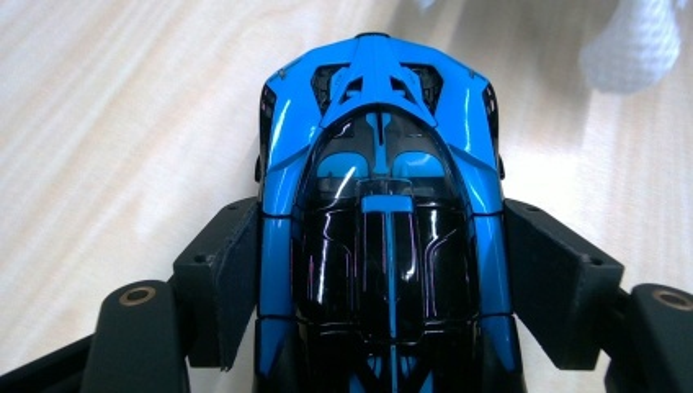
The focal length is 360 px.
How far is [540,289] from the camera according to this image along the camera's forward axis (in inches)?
2.88

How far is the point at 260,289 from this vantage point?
78 mm

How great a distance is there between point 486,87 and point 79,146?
142 mm

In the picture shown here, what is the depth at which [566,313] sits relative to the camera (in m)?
0.066

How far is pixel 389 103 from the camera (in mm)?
86

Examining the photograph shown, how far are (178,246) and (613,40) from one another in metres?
0.153

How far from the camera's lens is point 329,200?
7.9 centimetres

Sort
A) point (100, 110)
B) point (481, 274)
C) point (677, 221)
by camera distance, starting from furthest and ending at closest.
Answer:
1. point (100, 110)
2. point (677, 221)
3. point (481, 274)

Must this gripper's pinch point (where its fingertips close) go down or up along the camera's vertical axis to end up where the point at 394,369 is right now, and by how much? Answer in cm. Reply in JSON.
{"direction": "down", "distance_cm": 2.4}

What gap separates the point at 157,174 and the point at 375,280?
0.097 m

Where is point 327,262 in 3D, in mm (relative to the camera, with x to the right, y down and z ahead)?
(-4, 14, 74)

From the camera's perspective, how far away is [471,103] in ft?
0.285

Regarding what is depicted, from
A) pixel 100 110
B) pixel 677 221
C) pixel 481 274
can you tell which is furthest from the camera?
pixel 100 110

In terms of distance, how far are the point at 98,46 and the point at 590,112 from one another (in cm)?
19.7

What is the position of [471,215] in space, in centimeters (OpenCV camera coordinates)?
(2.8, 0.4, 8.1)

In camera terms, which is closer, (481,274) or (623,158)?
(481,274)

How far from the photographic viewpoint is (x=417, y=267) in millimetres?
69

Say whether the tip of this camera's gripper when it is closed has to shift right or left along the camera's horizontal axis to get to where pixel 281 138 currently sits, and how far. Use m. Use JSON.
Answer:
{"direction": "left", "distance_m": 0.025}

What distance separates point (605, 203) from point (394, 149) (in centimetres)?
8.5

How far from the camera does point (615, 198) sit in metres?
0.119

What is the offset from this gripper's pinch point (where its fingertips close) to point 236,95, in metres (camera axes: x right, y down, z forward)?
(-0.052, -0.046, 0.024)

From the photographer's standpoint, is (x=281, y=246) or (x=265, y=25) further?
(x=265, y=25)

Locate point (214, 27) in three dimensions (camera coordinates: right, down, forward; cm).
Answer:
(-5.6, -7.2, 14.9)

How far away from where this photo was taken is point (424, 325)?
0.068 m

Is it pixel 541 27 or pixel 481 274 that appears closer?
pixel 481 274

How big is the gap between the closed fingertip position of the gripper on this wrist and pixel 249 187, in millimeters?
46
